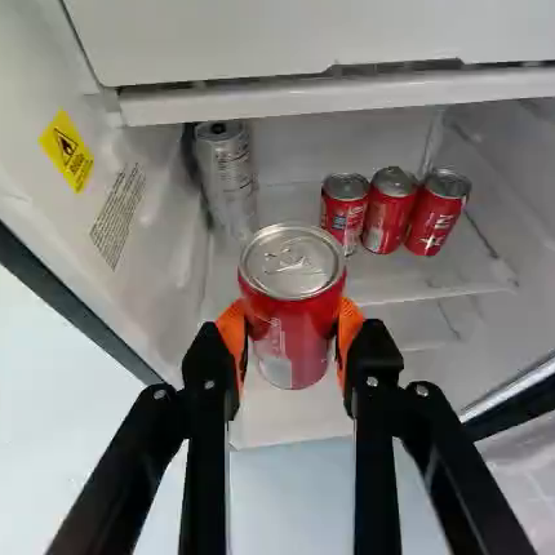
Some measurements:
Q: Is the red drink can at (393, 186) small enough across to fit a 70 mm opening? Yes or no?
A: Yes
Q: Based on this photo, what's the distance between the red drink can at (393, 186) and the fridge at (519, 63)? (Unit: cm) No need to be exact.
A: 17 cm
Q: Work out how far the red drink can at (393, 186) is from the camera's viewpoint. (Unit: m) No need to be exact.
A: 0.36 m
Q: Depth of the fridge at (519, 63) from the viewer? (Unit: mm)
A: 196 mm
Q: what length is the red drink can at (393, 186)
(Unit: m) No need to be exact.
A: 0.11 m
